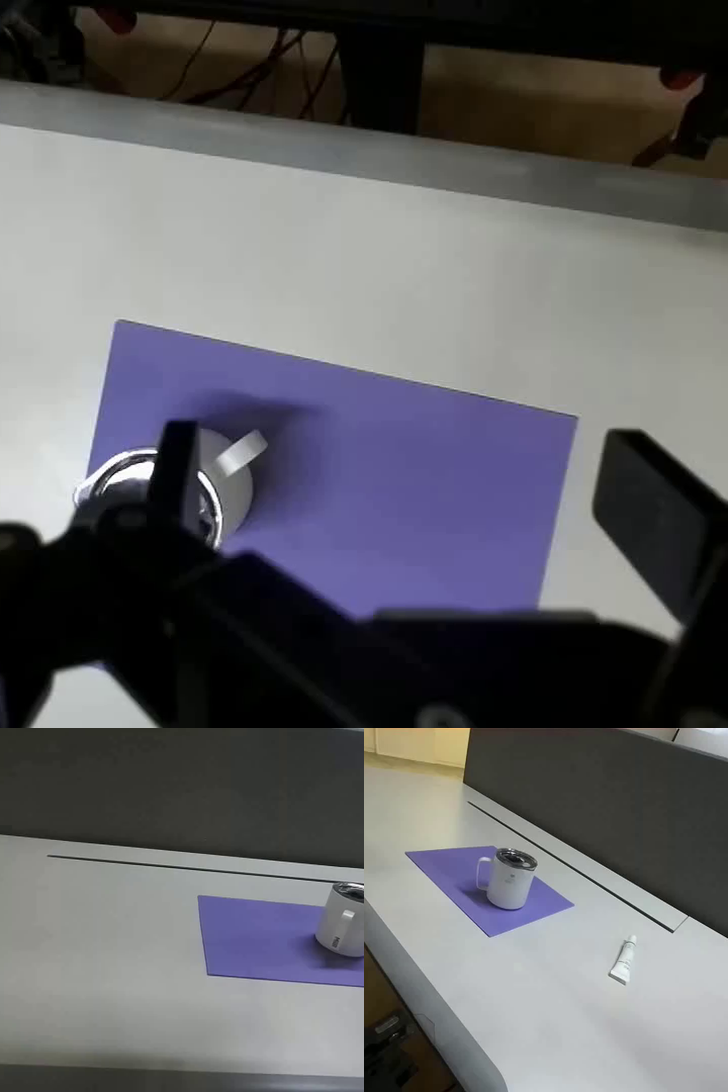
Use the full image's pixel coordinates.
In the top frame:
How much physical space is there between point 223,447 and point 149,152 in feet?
0.713

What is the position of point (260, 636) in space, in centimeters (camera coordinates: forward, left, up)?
(8.3, 1.2, -3.1)

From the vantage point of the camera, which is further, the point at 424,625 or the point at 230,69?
the point at 230,69

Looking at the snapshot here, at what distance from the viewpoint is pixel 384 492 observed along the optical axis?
1.696ft

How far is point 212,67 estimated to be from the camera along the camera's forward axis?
1.378m

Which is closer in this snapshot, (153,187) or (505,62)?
(153,187)

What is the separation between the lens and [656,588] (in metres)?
0.146

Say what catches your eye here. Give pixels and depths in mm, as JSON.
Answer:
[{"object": "mug", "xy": [239, 496], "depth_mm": 473}]

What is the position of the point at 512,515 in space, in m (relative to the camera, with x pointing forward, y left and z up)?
(0.514, -0.097, -0.101)

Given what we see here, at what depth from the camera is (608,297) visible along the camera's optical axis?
0.510 m

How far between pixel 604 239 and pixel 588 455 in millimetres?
142

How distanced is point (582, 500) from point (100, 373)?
344 millimetres

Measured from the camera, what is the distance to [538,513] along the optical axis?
0.513 meters

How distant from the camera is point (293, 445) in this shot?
51.8 cm

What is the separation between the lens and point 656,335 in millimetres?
510

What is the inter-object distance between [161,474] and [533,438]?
41.3 centimetres

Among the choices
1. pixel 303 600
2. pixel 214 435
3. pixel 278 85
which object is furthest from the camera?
pixel 278 85

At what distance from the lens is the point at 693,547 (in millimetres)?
136
